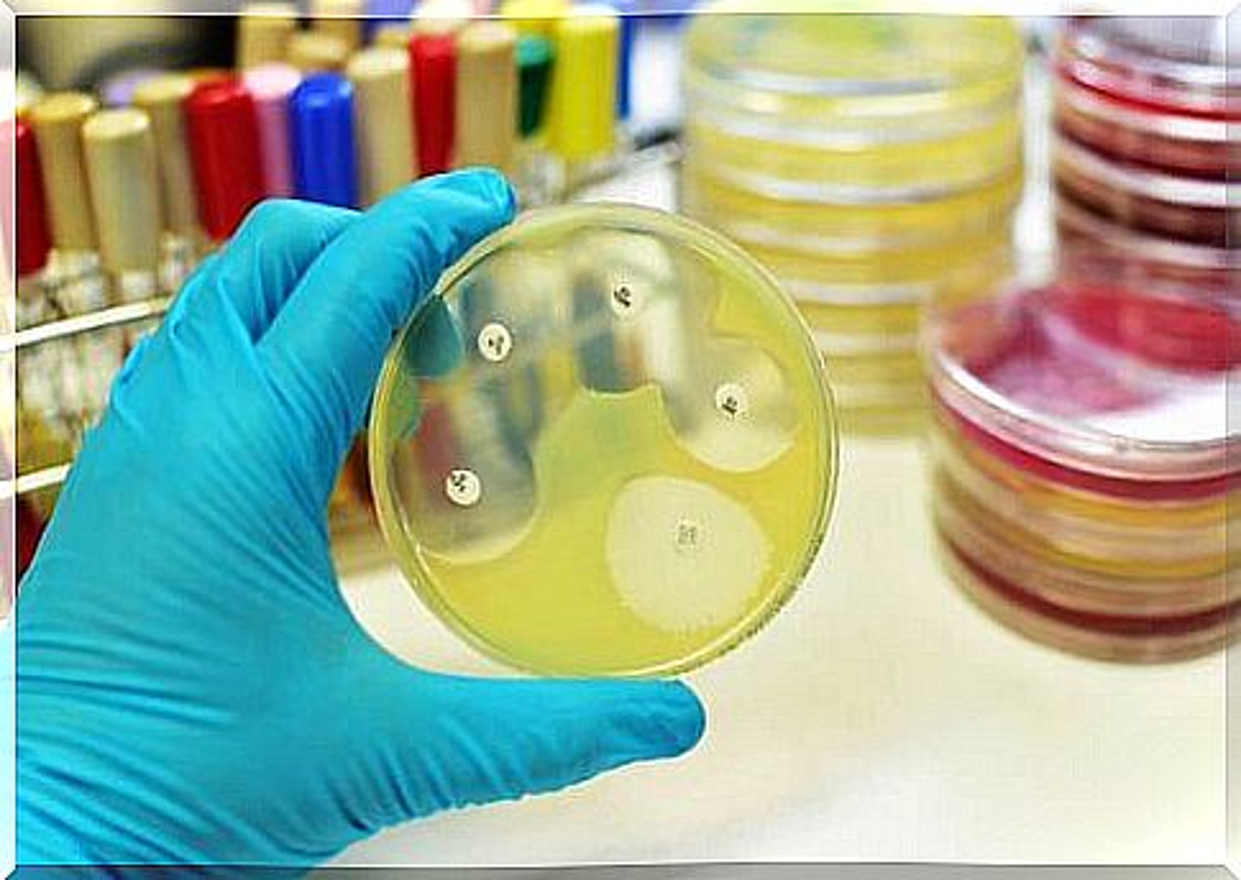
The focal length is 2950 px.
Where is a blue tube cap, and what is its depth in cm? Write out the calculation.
Pixel: (323, 141)
Edges: (318, 75), (328, 203)
Size in the image = sqrt((328 - 318)^2 + (203 - 75)^2) = 128 px
Physical size: about 3.0 cm
Depth = focal length * physical size / size in the image = 2950 * 3.0 / 128 = 69.1 cm
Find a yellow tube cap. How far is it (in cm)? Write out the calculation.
Pixel: (172, 149)
Edges: (162, 75), (185, 236)
Size in the image = sqrt((185 - 162)^2 + (236 - 75)^2) = 163 px
Physical size: about 3.8 cm
Depth = focal length * physical size / size in the image = 2950 * 3.8 / 163 = 68.8 cm
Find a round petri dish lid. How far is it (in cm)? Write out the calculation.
Pixel: (605, 446)
Edges: (584, 671), (625, 205)
Size in the image = sqrt((625 - 584)^2 + (671 - 205)^2) = 468 px
Physical size: about 9.8 cm
Depth = focal length * physical size / size in the image = 2950 * 9.8 / 468 = 61.8 cm
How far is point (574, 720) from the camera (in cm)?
60.6
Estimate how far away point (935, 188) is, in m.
0.734
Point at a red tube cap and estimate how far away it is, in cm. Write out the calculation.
Pixel: (223, 154)
Edges: (218, 80), (229, 234)
Size in the image = sqrt((229 - 218)^2 + (234 - 80)^2) = 154 px
Physical size: about 3.6 cm
Depth = focal length * physical size / size in the image = 2950 * 3.6 / 154 = 69.0 cm
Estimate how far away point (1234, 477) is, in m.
0.661
